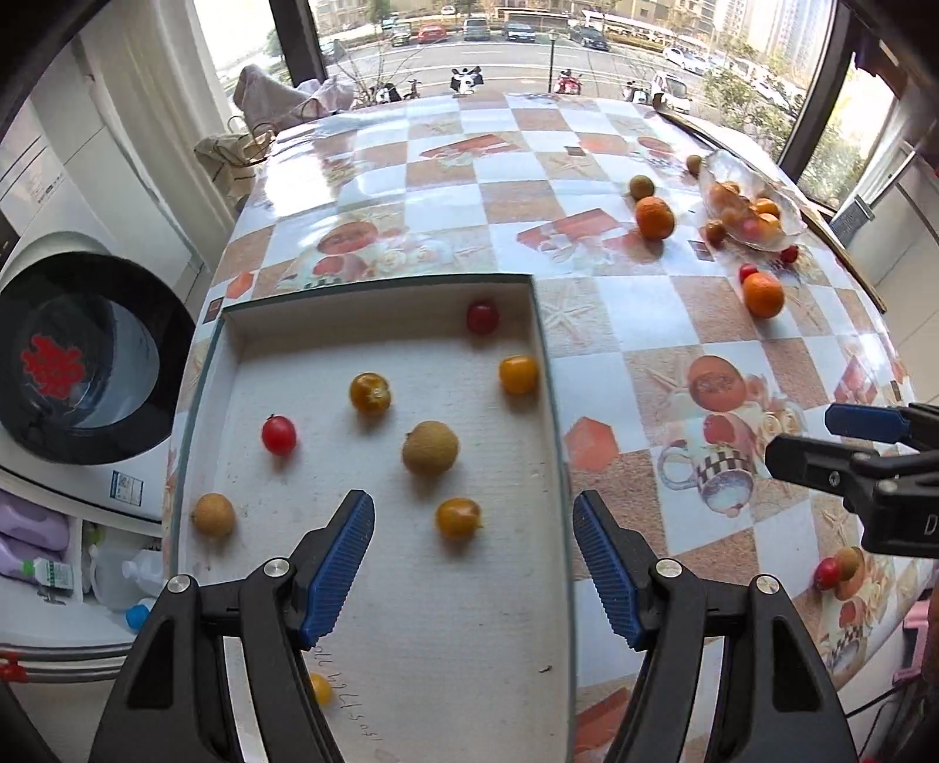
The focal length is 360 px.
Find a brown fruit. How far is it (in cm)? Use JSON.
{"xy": [432, 449], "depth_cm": 16.8}
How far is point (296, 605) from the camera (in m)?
0.064
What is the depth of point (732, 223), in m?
0.240
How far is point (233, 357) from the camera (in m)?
0.214
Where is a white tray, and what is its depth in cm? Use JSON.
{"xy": [448, 655], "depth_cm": 14.5}
